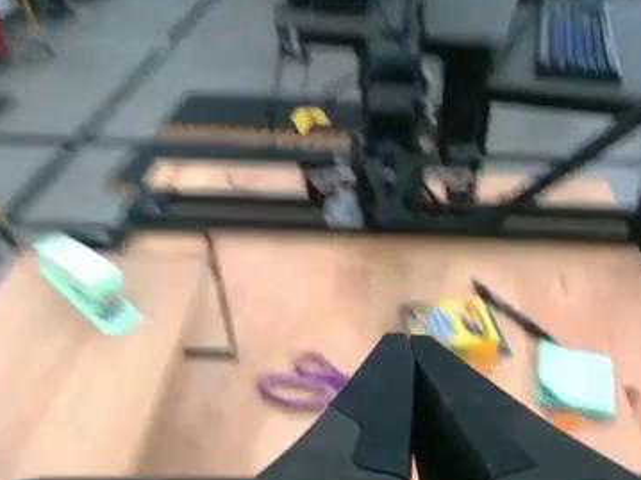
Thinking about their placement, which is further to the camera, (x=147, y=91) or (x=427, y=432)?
(x=147, y=91)

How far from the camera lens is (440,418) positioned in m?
0.077

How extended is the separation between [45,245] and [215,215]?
33.0cm

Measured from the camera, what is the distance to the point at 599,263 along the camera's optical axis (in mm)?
757

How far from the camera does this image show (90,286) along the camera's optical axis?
46.3cm

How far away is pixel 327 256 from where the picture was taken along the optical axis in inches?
31.18

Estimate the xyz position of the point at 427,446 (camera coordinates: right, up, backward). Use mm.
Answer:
(16, -31, -85)

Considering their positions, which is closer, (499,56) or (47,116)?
(499,56)

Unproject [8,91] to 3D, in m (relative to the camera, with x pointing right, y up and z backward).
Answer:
(-1.690, 0.801, -3.264)

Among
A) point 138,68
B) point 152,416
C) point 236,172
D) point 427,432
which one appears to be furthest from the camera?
point 138,68

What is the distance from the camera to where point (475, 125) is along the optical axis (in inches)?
44.44

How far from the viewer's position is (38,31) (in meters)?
4.024

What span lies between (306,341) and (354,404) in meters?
0.600

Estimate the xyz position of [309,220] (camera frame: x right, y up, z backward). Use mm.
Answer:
(-14, 27, -829)

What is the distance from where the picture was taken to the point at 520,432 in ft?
0.215

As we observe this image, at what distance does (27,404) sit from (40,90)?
324.1 centimetres

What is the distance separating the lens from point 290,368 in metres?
0.636

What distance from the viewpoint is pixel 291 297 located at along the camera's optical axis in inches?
28.72

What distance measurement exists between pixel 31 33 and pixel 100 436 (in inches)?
167.39

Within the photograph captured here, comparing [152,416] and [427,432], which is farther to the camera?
[152,416]

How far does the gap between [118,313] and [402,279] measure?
373 millimetres

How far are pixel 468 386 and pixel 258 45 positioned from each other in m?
3.839

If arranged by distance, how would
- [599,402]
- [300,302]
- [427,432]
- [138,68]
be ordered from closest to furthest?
[427,432], [599,402], [300,302], [138,68]
